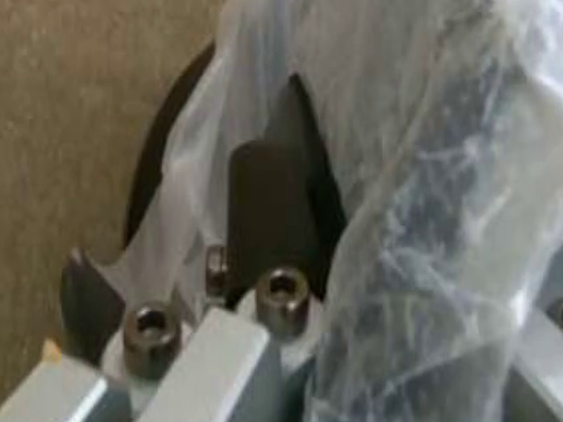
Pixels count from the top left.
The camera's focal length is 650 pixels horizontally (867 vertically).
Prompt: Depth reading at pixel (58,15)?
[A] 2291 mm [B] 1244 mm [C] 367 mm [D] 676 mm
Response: C

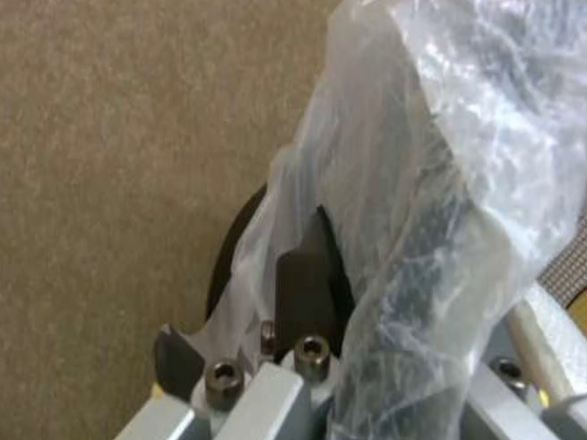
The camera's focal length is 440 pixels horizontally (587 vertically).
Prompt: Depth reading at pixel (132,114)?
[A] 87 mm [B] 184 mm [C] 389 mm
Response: C

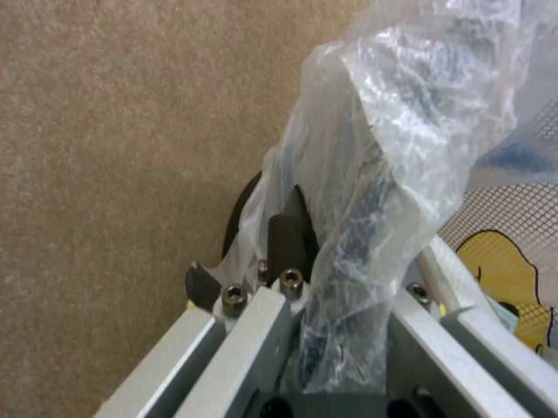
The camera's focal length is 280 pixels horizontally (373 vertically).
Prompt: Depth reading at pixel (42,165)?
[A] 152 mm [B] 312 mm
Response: B

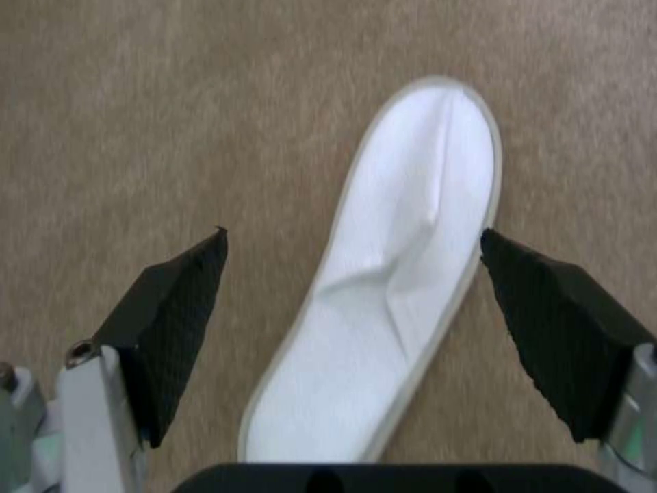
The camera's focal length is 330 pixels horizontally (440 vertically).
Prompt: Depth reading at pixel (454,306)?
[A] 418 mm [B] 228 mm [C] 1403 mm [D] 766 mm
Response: B

